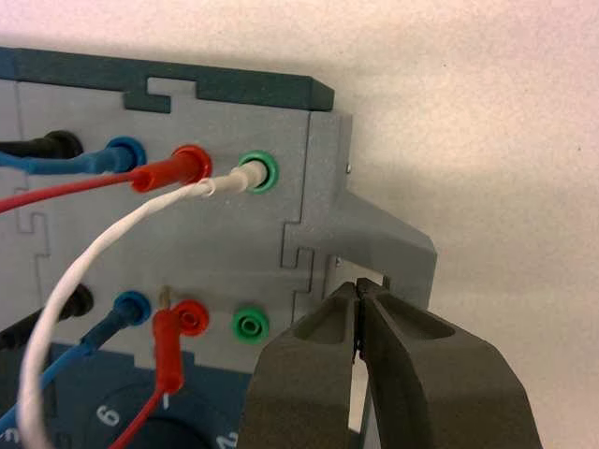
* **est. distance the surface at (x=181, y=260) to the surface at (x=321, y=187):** 5.9 cm
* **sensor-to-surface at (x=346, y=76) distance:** 20.3 cm
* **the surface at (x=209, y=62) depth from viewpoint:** 21.4 cm
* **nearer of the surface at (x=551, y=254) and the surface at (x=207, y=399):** The surface at (x=207, y=399)
